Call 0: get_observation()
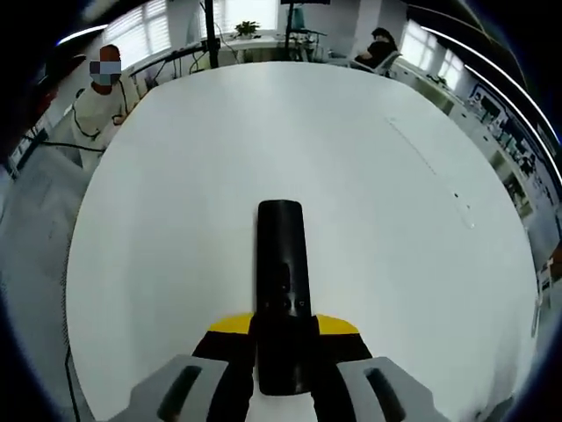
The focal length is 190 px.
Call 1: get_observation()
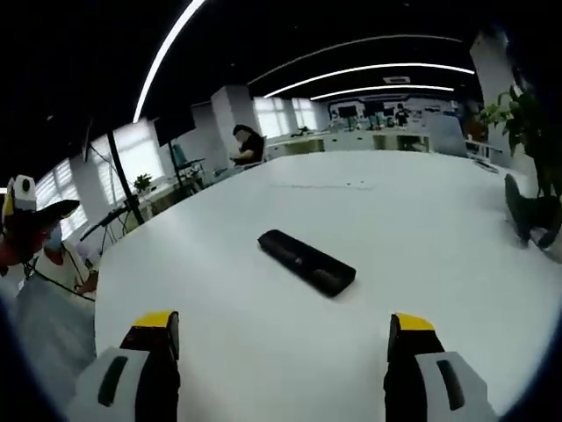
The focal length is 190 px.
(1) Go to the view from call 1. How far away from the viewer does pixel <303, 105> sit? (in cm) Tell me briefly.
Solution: It's about 439.8 cm away.
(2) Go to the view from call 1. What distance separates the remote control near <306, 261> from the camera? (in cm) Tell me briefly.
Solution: It's roughly 21.1 cm from the lens.
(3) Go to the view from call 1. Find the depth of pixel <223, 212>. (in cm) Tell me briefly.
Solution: About 47.2 cm.
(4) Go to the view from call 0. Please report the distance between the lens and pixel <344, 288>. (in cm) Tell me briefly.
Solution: About 14.6 cm.
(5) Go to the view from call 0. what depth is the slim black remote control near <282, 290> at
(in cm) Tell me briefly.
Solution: Close to 11.4 cm.
